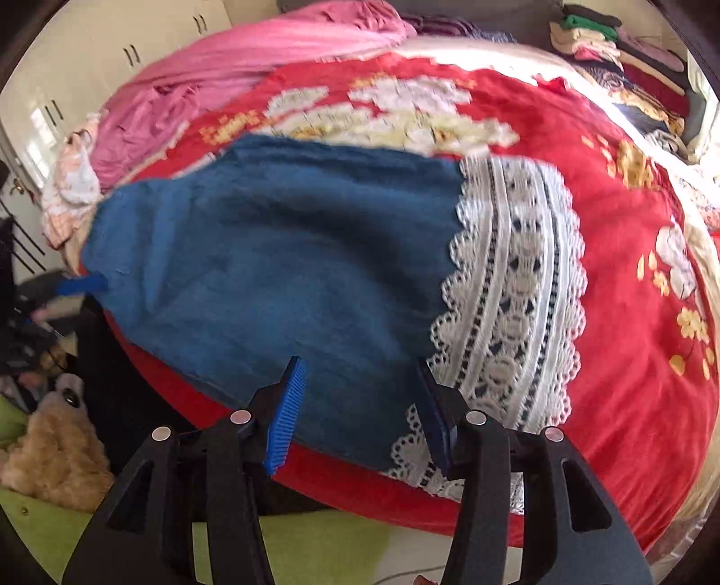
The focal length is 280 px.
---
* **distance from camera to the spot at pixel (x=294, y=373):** 10.5 centimeters.
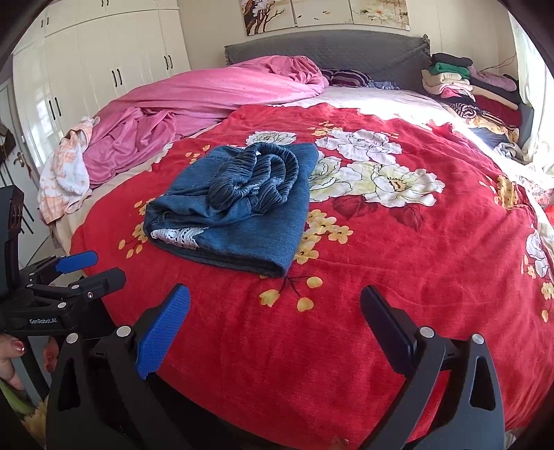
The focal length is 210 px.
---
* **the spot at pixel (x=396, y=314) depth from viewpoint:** 7.6 centimeters.
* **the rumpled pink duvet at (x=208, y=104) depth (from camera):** 68.3 centimeters.
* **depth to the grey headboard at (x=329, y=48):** 143.7 centimeters.
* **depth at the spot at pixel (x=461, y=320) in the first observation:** 12.0 centimeters.
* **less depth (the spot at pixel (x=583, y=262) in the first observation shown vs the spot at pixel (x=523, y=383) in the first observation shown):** The spot at pixel (x=523, y=383) in the first observation shown.
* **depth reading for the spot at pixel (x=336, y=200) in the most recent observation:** 24.2 centimeters.
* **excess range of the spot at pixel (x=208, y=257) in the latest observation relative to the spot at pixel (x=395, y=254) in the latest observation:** 3.4 centimeters.
